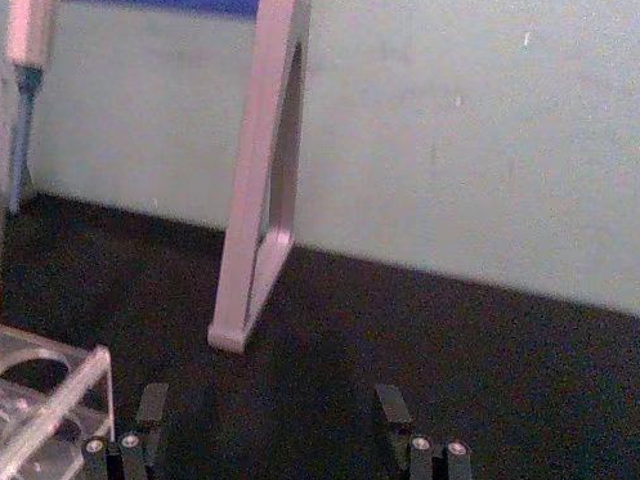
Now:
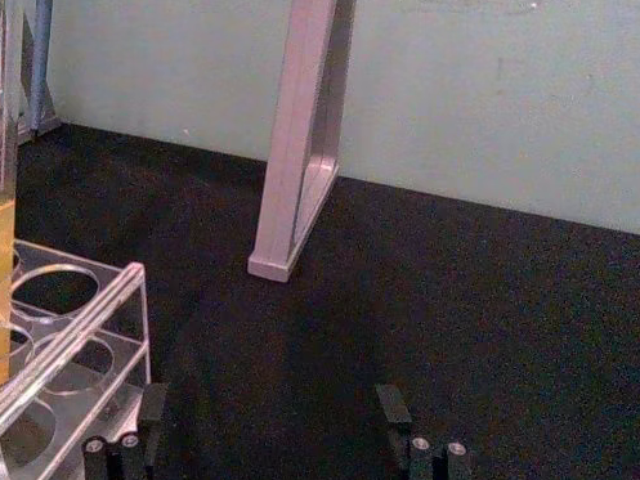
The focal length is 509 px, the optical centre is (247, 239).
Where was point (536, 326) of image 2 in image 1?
[462, 388]
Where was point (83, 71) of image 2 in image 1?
[58, 146]
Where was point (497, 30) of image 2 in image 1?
[427, 121]
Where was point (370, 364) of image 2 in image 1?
[312, 428]
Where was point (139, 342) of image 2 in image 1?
[105, 416]
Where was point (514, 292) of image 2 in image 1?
[445, 356]
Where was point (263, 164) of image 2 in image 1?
[222, 237]
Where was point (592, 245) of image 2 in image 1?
[519, 309]
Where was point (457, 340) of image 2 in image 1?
hidden
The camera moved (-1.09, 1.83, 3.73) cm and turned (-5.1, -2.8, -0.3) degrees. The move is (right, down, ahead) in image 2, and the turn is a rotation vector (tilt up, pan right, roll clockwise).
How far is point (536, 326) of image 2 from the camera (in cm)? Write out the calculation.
In image 1: (462, 388)
Lens distortion: small
Corrected for the turn = (462, 388) rotated by (5.1, 2.8, 0.3) degrees = (486, 344)
Parallax in x = 486 - 536 = -50 px
Pixels from centre = 486 - 247 = 239 px
Depth = (focal length × move right - pixels from centre × move ahead) / parallax = (509 × (-1.09) - 239 × 3.73) / (-50) = (-554.81 - 891.47) / (-50) = -1446.28 / (-50) = 28.9 cm
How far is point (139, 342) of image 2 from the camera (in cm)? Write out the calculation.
In image 1: (105, 416)
Lens distortion: small
Corrected for the turn = (105, 416) rotated by (5.1, 2.8, 0.3) degrees = (134, 364)
Parallax in y = 364 - 342 = 22 px
Pixels from centre = 364 - 239 = 125 px
Depth = (focal length × move down - pixels from centre × move ahead) / parallax = (509 × 1.83 - 125 × 3.73) / 22 = (931.47 - 466.25) / 22 = 465.22 / 22 = 21.1 cm
